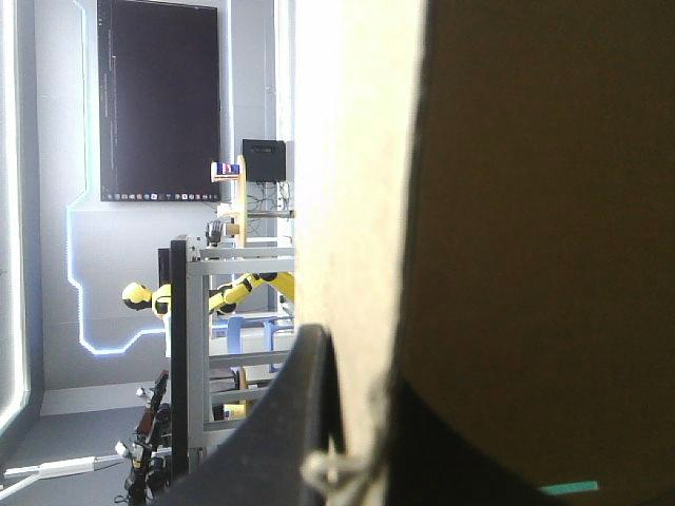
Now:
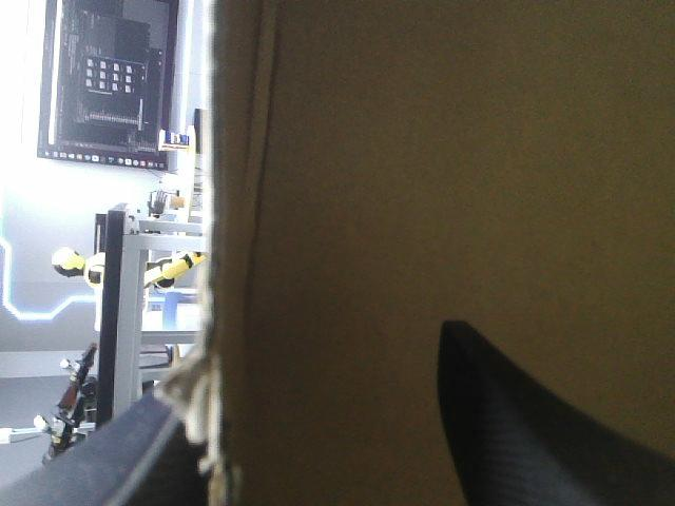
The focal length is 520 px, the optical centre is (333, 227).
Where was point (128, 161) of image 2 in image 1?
[184, 196]
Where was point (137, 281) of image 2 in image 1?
[202, 308]
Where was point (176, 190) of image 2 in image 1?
[231, 218]
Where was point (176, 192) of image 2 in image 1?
[231, 220]
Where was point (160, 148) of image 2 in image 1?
[213, 179]
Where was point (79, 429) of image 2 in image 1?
[157, 453]
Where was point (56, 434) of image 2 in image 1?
[136, 459]
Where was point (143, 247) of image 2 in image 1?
[206, 273]
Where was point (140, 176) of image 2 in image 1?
[196, 209]
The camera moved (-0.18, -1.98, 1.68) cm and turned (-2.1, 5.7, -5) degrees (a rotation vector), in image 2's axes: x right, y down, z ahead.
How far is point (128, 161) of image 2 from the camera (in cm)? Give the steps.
Match in image 1: (184, 196)
Lens distortion: small
Corrected for the turn = (184, 196) rotated by (2.1, -5.7, 5) degrees = (130, 160)
Parallax in x = 130 − 128 = 2 px, too small to triangulate
Depth by eye ≈ 513.4 cm
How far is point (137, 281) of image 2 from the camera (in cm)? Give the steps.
Match in image 1: (202, 308)
Lens distortion: small
Corrected for the turn = (202, 308) rotated by (2.1, -5.7, 5) degrees = (140, 277)
Parallax in y = 277 − 281 = -4 px, too small to triangulate
Depth by eye ≈ 201.8 cm
